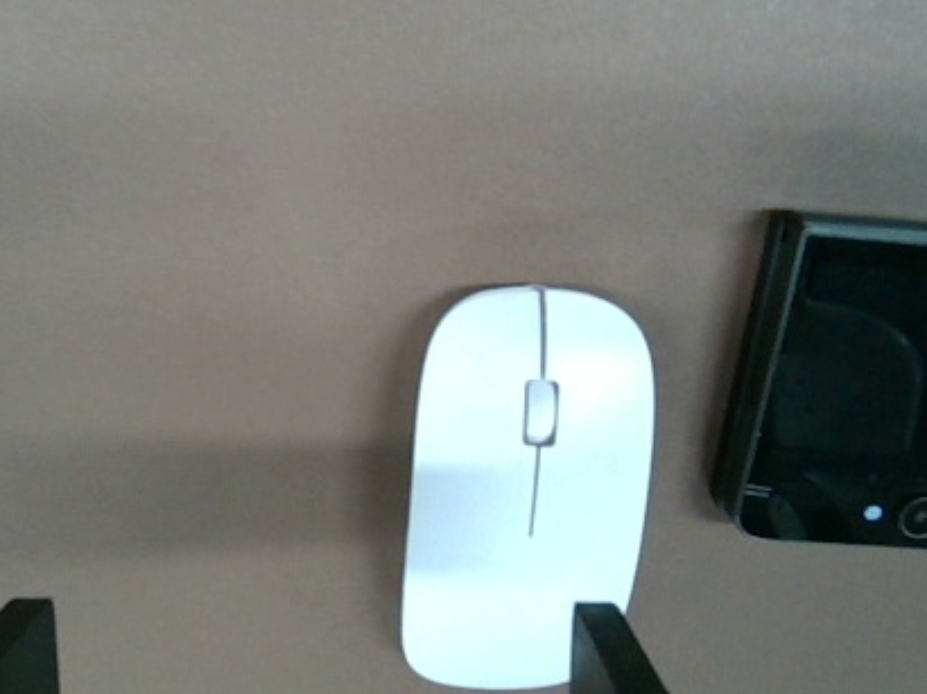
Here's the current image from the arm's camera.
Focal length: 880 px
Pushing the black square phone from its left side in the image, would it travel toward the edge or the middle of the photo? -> The edge.
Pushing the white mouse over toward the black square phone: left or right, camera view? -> Right.
